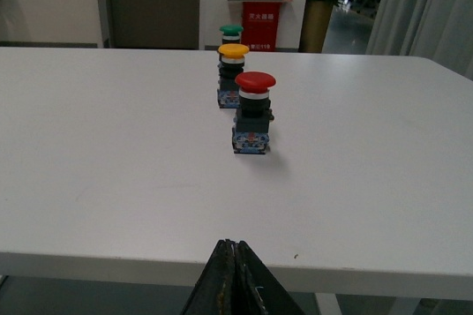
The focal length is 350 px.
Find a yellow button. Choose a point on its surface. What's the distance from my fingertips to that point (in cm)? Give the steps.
Where the fingertips would meet: pixel (223, 251), depth ≈ 10.0 cm
Yellow button: pixel (228, 50), depth ≈ 43.6 cm
Ahead = object depth − fingertip depth = 43.6 − 10.0 = 33.6 cm
Right of the fingertips ≈ 3.4 cm
Down from the fingertips ≈ -17.4 cm
Distance = √(ahead² + right² + down²) = √(33.6² + 3.4² + (-17.4)²) = 38.0 cm
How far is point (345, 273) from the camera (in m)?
0.238
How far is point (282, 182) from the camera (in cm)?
32.6
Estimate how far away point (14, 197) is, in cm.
30.3
